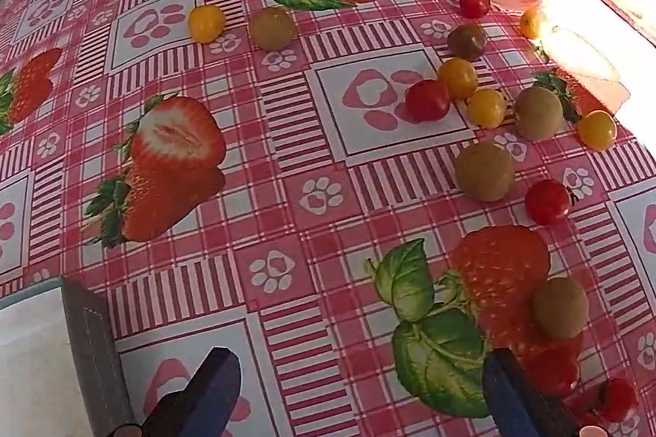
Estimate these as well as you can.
[request] If the yellow fruit at (x=205, y=19) were pushed sideways until it fit snugly against the kiwi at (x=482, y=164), which way would it travel in the photo, left or right?
Options: left | right
[reply] right
[request] Would pushing the yellow fruit at (x=205, y=19) to the right, as seen from the camera, move it toward the kiwi?
Options: no | yes
[reply] yes
